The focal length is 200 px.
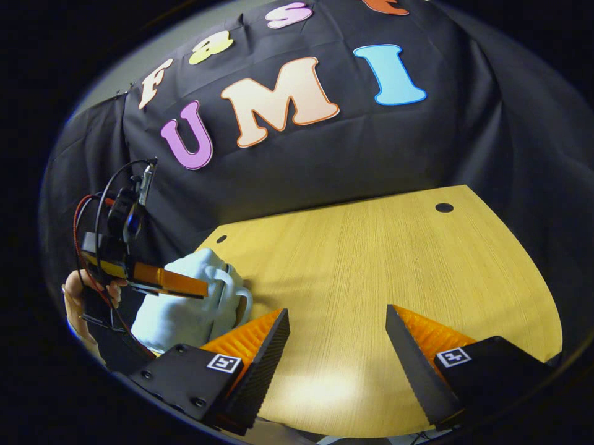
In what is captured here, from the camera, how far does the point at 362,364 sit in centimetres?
22.4

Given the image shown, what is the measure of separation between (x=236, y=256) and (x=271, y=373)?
626 mm

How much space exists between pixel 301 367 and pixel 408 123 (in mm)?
762

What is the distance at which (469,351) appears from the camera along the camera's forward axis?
4.7 centimetres

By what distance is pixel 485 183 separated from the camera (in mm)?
496

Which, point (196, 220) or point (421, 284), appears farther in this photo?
point (196, 220)

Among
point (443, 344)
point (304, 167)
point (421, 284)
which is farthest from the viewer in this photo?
point (304, 167)

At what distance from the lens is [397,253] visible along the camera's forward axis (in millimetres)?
409

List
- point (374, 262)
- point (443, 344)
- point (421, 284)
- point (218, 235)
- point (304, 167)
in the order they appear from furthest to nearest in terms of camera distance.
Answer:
1. point (218, 235)
2. point (304, 167)
3. point (374, 262)
4. point (421, 284)
5. point (443, 344)

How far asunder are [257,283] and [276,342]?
0.424 metres

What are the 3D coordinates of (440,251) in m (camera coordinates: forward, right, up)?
(0.353, 0.313, -0.071)

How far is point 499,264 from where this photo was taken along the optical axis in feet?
0.781

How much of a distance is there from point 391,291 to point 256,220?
684 mm

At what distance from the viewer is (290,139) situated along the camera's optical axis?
2.046 ft

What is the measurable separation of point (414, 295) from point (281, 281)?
0.316 meters

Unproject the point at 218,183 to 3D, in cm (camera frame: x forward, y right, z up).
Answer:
(79.5, -34.0, 18.9)

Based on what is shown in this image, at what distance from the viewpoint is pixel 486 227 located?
333 millimetres

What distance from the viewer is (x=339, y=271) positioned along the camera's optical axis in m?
0.440

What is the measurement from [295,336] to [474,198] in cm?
67.6

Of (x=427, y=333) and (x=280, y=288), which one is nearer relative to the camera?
(x=427, y=333)

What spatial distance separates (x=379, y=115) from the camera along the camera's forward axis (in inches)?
19.64

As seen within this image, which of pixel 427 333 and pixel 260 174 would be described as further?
pixel 260 174

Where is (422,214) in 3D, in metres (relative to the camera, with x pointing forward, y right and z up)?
(0.492, 0.356, 0.029)
